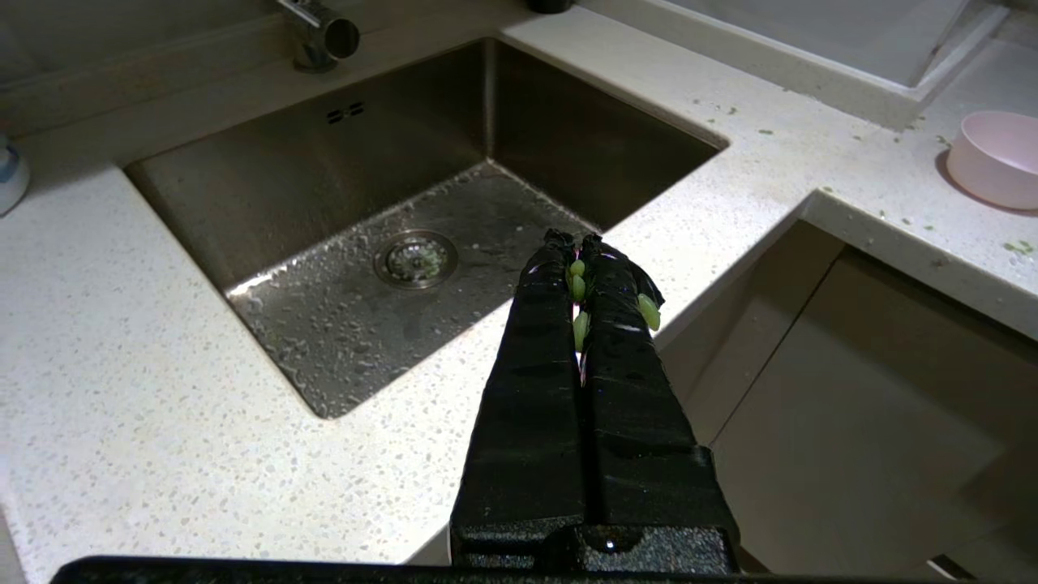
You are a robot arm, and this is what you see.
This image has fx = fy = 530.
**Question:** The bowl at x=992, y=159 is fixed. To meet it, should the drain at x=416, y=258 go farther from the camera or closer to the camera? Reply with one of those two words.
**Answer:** closer

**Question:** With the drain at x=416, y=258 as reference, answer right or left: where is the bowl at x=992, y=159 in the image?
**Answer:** right

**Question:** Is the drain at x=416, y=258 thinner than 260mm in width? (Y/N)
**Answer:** Y

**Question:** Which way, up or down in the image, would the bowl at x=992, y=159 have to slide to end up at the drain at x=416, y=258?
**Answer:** down

